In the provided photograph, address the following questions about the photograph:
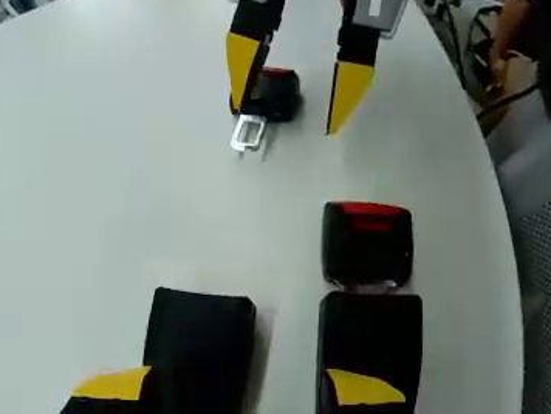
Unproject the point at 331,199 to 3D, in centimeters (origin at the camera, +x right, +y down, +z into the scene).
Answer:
(3.9, -0.5, 22.3)

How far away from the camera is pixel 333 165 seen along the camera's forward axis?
238 mm

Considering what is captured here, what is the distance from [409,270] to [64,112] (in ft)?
1.14

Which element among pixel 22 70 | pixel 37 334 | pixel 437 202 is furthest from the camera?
pixel 22 70

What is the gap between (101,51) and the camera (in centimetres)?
34.6

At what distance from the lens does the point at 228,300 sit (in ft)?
0.52

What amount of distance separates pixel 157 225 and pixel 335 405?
172 millimetres

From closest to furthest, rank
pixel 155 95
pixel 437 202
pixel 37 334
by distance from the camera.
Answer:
pixel 37 334
pixel 437 202
pixel 155 95

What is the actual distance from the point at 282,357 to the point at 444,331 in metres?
0.10

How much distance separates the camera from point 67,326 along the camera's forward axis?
0.17 m

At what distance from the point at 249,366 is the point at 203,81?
0.25m

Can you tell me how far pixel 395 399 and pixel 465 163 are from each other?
222mm

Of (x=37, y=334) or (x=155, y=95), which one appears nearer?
(x=37, y=334)

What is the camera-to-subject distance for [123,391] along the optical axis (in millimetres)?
80

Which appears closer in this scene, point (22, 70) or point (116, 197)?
point (116, 197)

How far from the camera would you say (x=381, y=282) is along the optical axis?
17.5 centimetres

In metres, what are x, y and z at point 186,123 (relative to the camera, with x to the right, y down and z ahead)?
(-0.074, -0.071, 0.264)

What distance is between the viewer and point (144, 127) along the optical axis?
0.864 feet

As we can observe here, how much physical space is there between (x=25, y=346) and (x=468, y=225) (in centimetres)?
32.8

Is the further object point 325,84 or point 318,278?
point 325,84

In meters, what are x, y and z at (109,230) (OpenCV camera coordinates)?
(-0.118, 0.017, 0.212)

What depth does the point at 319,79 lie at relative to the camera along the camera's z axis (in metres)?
0.29

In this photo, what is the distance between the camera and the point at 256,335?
0.18 metres
